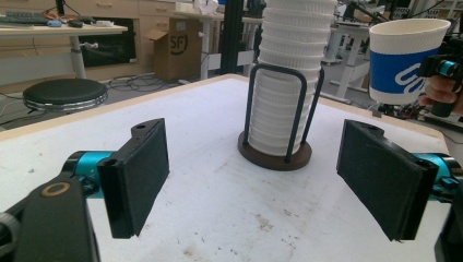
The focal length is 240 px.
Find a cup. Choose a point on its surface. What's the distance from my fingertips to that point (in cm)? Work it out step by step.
Where the fingertips would meet: at (251, 146), depth ≈ 11.4 cm
Cup: at (405, 40), depth ≈ 26.5 cm
Ahead = object depth - fingertip depth = 26.5 - 11.4 = 15.1 cm
Right of the fingertips ≈ 18.6 cm
Down from the fingertips ≈ -10.9 cm
Total distance = √(ahead² + right² + down²) = √(15.1² + 18.6² + (-10.9)²) = 26.3 cm
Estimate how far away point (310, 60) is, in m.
0.27
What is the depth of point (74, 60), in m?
1.65
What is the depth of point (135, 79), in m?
2.59
